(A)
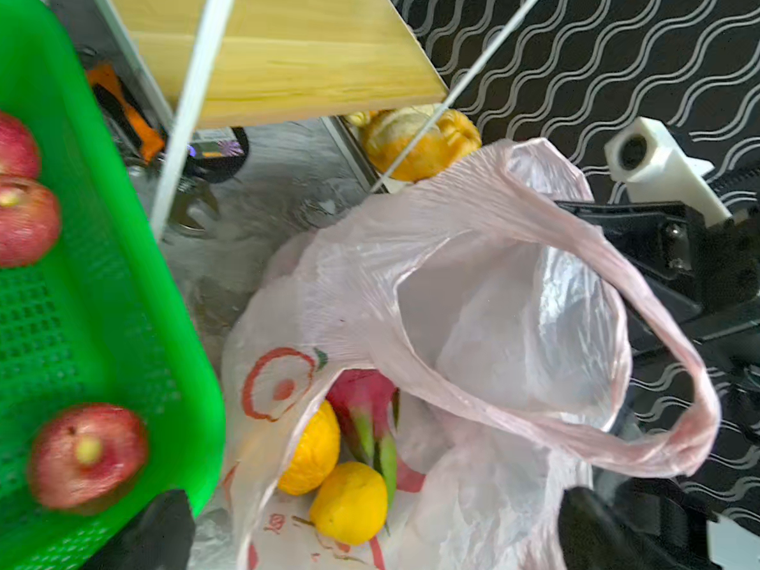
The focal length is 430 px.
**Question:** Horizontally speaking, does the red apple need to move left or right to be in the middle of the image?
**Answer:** right

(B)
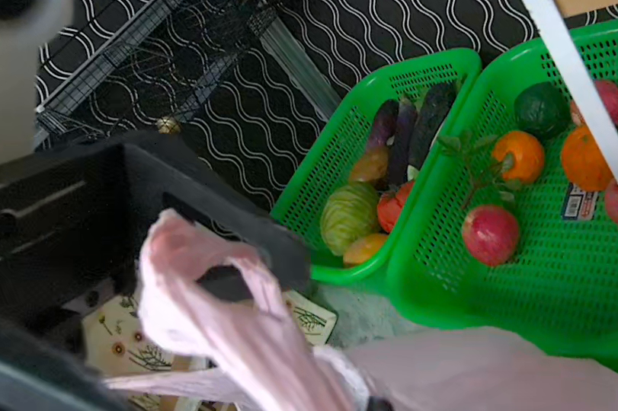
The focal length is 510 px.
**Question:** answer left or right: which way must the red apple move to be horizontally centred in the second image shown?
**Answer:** left

